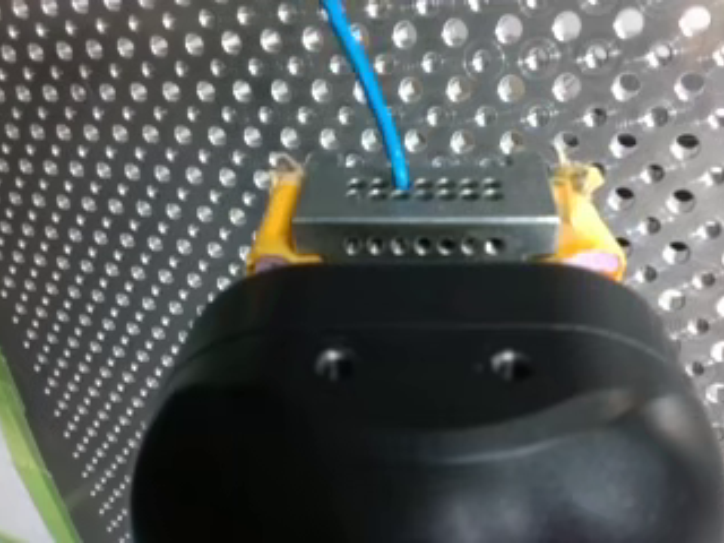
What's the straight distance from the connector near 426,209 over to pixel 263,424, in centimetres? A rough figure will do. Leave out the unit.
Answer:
6
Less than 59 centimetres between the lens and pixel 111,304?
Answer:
yes
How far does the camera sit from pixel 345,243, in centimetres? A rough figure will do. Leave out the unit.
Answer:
12
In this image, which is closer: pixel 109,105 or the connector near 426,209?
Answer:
connector near 426,209
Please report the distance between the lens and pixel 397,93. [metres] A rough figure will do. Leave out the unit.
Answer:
0.27
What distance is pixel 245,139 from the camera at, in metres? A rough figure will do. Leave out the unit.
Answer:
0.31
